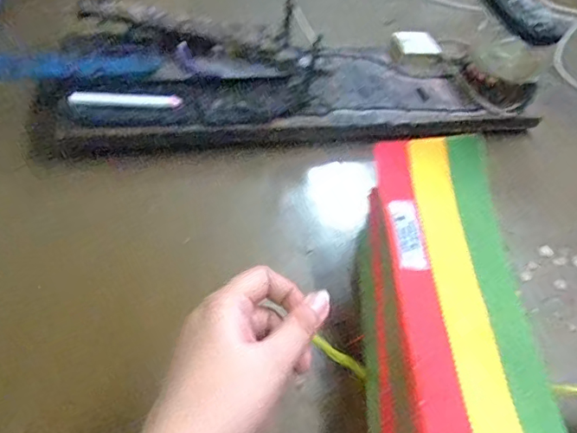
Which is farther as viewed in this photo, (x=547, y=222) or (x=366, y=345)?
(x=547, y=222)

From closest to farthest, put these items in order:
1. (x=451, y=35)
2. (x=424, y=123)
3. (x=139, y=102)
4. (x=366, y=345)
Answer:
(x=366, y=345)
(x=139, y=102)
(x=424, y=123)
(x=451, y=35)

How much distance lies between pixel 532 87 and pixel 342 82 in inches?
8.43

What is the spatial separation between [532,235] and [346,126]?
8.17 inches

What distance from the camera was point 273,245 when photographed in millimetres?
559

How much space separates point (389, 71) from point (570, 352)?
350mm

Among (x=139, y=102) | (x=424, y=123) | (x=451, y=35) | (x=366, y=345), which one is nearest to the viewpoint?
(x=366, y=345)

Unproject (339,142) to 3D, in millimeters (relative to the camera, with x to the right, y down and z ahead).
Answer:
(53, -76, 536)

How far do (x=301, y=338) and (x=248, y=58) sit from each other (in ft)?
1.07

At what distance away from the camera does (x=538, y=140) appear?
0.60 metres

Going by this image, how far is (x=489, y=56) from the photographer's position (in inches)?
22.30

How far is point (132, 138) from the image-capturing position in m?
0.49

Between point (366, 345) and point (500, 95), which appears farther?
point (500, 95)

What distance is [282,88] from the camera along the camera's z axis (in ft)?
1.68

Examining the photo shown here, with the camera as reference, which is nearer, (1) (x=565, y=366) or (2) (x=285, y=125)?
(1) (x=565, y=366)

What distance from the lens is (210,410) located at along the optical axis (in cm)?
23.0

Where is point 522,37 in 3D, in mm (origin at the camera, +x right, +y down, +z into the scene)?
(237, -181, 528)

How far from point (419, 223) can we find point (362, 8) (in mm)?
646

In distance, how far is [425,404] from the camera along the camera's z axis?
270mm

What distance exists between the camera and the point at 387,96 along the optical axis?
1.866ft

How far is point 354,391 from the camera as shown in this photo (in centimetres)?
36.0

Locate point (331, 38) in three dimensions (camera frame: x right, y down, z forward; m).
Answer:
(0.079, -0.324, 0.949)

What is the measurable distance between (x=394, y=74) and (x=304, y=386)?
389 mm
